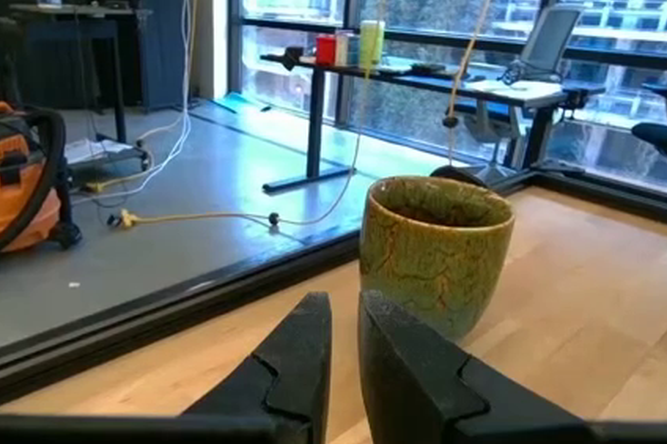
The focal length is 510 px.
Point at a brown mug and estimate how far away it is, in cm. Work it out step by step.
Position in the image: (436, 252)
Edges: (360, 232), (499, 272)
Size in pixels = √((499 − 360)² + (272 − 232)²) = 145 px
Physical size ≈ 9.5 cm
Distance from the camera = focal length × physical size / size in pixels = 510 × 9.5 / 145 = 33.4 cm
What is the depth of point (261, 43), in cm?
512.2
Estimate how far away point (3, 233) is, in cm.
213.6
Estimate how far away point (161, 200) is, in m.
3.081
